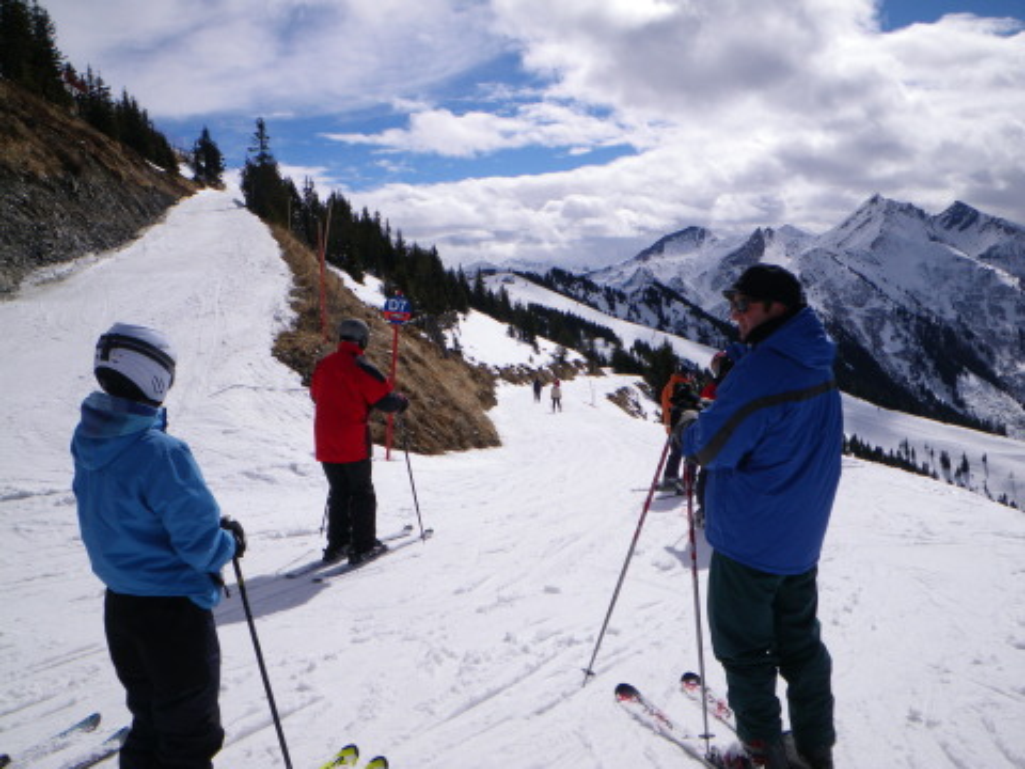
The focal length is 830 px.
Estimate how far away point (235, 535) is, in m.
2.500
